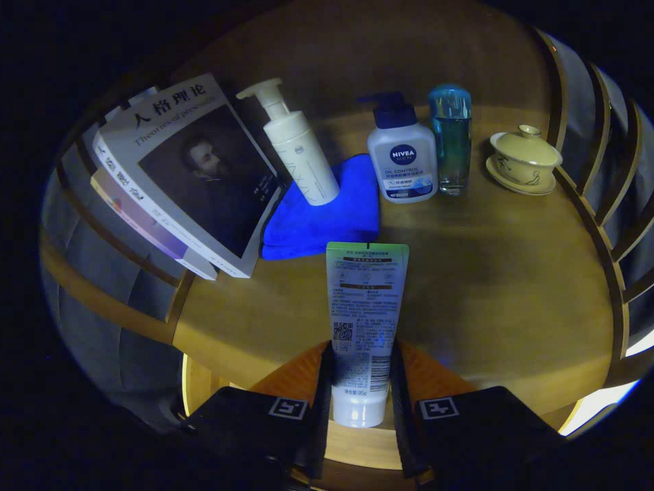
- Is there a folded blue cloth in view?
- Yes
- what depth is point (382,132) at
- It's about 0.161 m away.
- Estimate the camera's range to point (491,344).
- Its depth is about 0.116 m.
